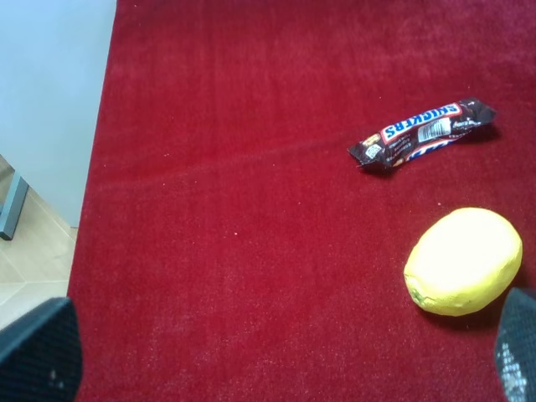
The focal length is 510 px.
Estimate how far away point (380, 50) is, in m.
0.489
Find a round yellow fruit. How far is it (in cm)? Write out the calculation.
Location: (462, 261)
Opposite edges: (419, 307), (507, 219)
Size in pixels = √((507 - 419)² + (307 - 219)²) = 124 px
Physical size ≈ 8.0 cm
Distance = focal length · physical size / size in pixels = 510 · 8.0 / 124 = 32.9 cm
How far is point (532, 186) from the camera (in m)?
0.396
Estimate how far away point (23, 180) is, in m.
1.307
